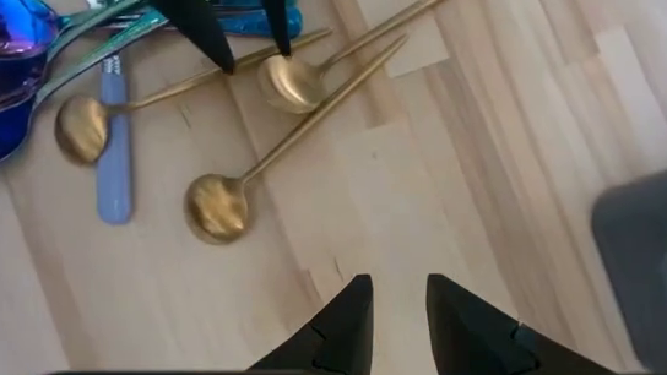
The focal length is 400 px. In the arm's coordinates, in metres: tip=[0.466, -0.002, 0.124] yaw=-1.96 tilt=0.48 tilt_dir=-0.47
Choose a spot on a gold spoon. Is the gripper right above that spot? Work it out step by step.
Gold spoon: at (216, 199)
Spot straight below the gripper: (377, 277)
Error right in the image ≈ -0.092 m
Error up in the image ≈ 0.045 m
Image right, in the arm's axes = (cos(yaw), sin(yaw)) = (cos(-1.96), sin(-1.96)) = (-0.379, -0.925)
Image up, in the arm's axes = (-sin(yaw), cos(yaw)) = (0.925, -0.379)
Move = error right * image right + error up * image up = -0.092 * (-0.379, -0.925) + 0.045 * (0.925, -0.379) = (0.076, 0.068) m
Target = tip + move = (0.466, -0.002) + (0.076, 0.068) = (0.542, 0.066) m
Length of the move = sqrt(0.076^2 + 0.068^2) = 0.102 m
Lined up (within 0.02 m)? 0.102 >= 0.02, so no
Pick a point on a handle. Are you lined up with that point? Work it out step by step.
Handle: at (113, 170)
Spot straight below the gripper: (377, 277)
Error right in the image ≈ -0.151 m
Error up in the image ≈ 0.060 m
Image right, in the arm's axes = (cos(yaw), sin(yaw)) = (cos(-1.96), sin(-1.96)) = (-0.379, -0.925)
Image up, in the arm's axes = (-sin(yaw), cos(yaw)) = (0.925, -0.379)
Move = error right * image right + error up * image up = -0.151 * (-0.379, -0.925) + 0.060 * (0.925, -0.379) = (0.113, 0.117) m
Target = tip + move = (0.466, -0.002) + (0.113, 0.117) = (0.579, 0.115) m
Length of the move = sqrt(0.113^2 + 0.117^2) = 0.163 m
Lined up (within 0.02 m)? 0.163 >= 0.02, so no
